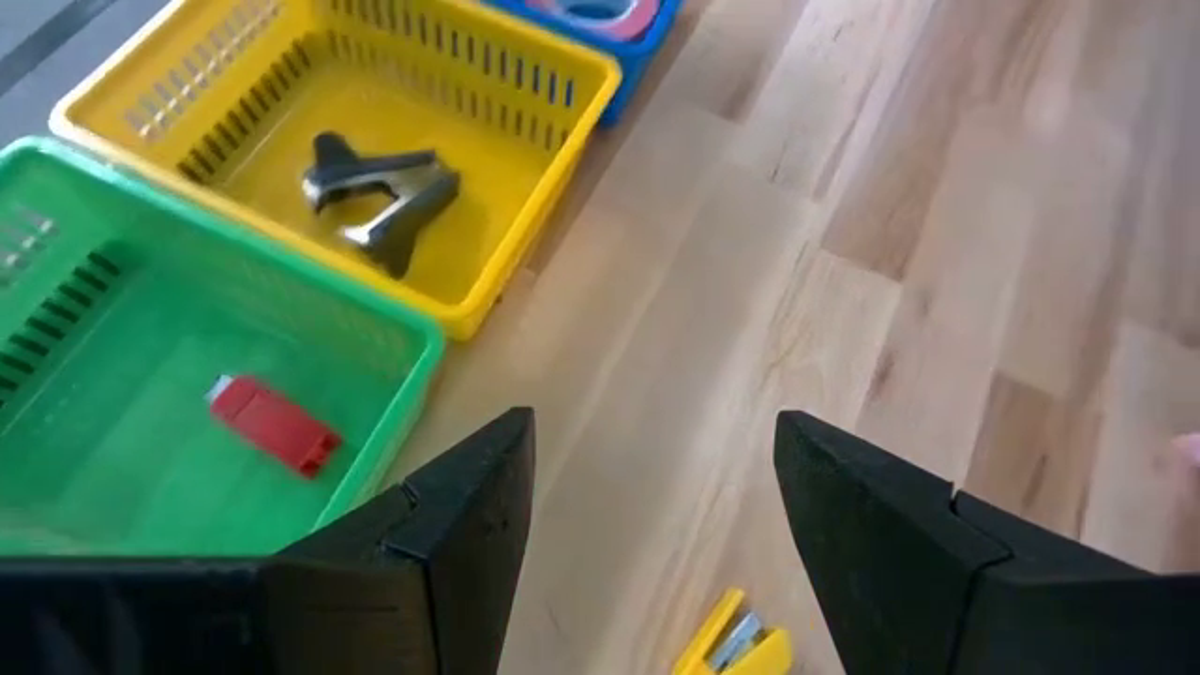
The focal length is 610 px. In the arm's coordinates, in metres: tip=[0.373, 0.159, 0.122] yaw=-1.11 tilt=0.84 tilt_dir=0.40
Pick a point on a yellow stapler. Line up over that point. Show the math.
Yellow stapler: pixel (737, 636)
Where the gripper would land: (614, 552)
Gap right in the image ~ 0.039 m
Gap up in the image ~ -0.026 m
Image right, in the arm's axes = (cos(yaw), sin(yaw)) = (cos(-1.11), sin(-1.11)) = (0.445, -0.896)
Image up, in the arm's axes = (-sin(yaw), cos(yaw)) = (0.896, 0.445)
Move = gap right * image right + gap up * image up = 0.039 * (0.445, -0.896) + (-0.026) * (0.896, 0.445) = (-0.006, -0.047) m
Target = tip + move = (0.373, 0.159) + (-0.006, -0.047) = (0.367, 0.112) m
Length of the move = sqrt((-0.006)**2 + (-0.047)**2) = 0.047 m
Lined up before the move (within 0.02 m)? 0.047 >= 0.02, so no
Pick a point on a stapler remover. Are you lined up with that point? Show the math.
Stapler remover: pixel (422, 199)
Where the gripper would land: (614, 552)
Gap right in the image ~ -0.076 m
Gap up in the image ~ 0.126 m
Image right, in the arm's axes = (cos(yaw), sin(yaw)) = (cos(-1.11), sin(-1.11)) = (0.445, -0.896)
Image up, in the arm's axes = (-sin(yaw), cos(yaw)) = (0.896, 0.445)
Move = gap right * image right + gap up * image up = -0.076 * (0.445, -0.896) + 0.126 * (0.896, 0.445) = (0.079, 0.124) m
Target = tip + move = (0.373, 0.159) + (0.079, 0.124) = (0.452, 0.283) m
Length of the move = sqrt(0.079**2 + 0.124**2) = 0.147 m
Lined up (within 0.02 m)? 0.147 >= 0.02, so no
